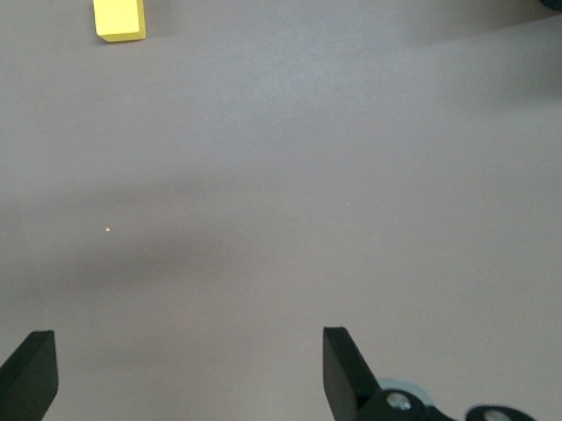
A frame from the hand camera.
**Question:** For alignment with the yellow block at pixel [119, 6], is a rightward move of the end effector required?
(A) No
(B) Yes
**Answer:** A

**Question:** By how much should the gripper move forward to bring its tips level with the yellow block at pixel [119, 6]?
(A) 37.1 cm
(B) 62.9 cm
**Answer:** A

